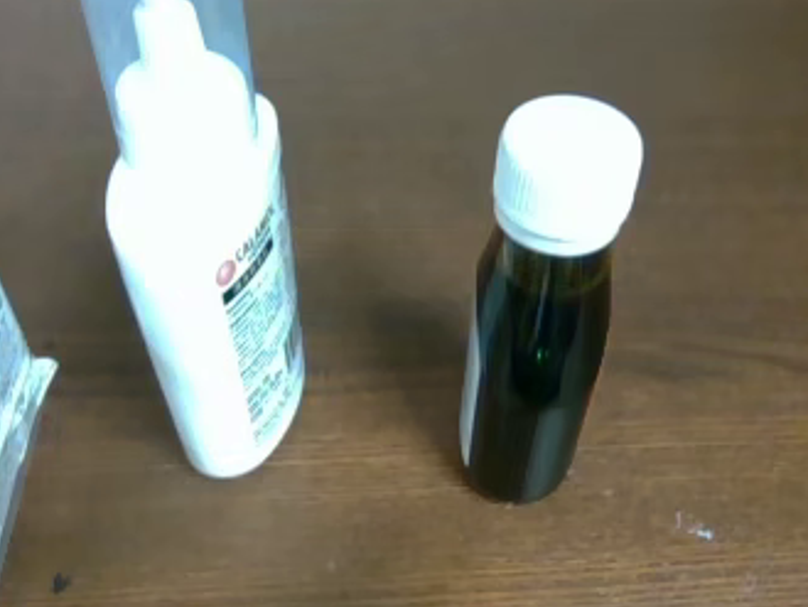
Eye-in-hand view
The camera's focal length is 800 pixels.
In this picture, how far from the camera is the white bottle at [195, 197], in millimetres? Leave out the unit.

167

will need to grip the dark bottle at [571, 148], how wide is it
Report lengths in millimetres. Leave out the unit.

32

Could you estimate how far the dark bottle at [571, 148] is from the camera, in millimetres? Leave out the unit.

164

